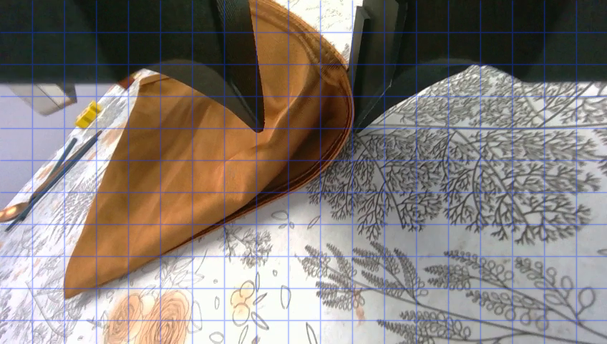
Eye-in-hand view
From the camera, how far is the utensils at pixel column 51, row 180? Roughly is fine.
48 cm
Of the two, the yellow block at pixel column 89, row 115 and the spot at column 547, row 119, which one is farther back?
The yellow block at pixel column 89, row 115
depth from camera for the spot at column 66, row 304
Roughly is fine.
22 cm
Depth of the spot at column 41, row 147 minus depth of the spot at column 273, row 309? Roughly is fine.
58 cm
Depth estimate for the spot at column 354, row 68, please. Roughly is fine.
12 cm
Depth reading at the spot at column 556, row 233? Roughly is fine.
8 cm
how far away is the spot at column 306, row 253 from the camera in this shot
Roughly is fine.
13 cm
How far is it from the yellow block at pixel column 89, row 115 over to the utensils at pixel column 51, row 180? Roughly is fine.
18 cm
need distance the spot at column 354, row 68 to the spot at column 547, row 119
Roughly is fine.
7 cm
